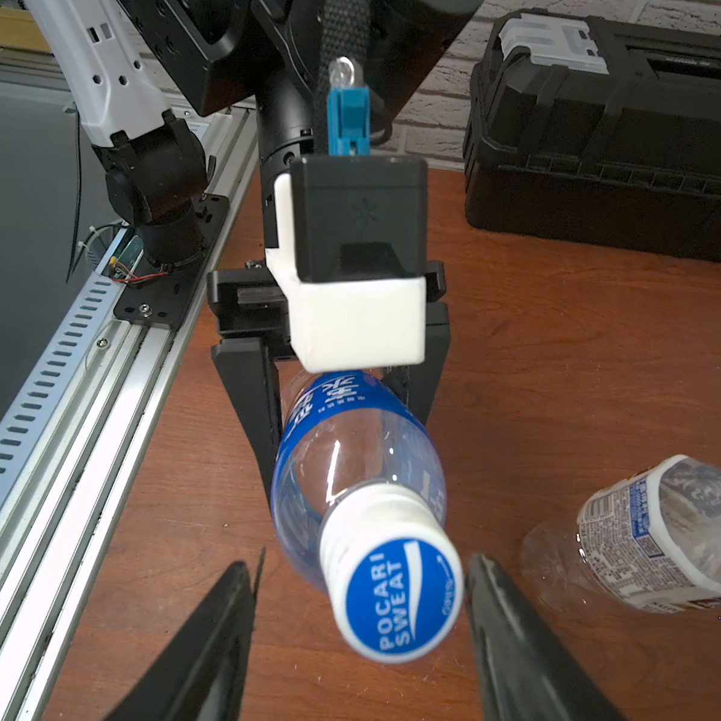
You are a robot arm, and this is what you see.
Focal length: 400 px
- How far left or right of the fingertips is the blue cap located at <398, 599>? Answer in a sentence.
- The lateral offset of the blue cap located at <398, 599> from the gripper fingertips is 0.2 inches right.
